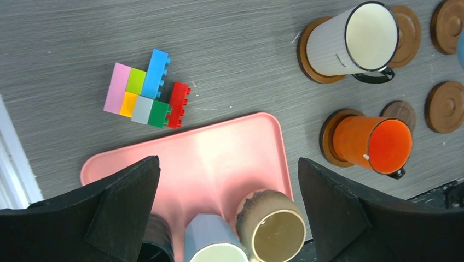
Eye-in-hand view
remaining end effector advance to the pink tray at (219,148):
14.3 centimetres
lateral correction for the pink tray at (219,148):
left
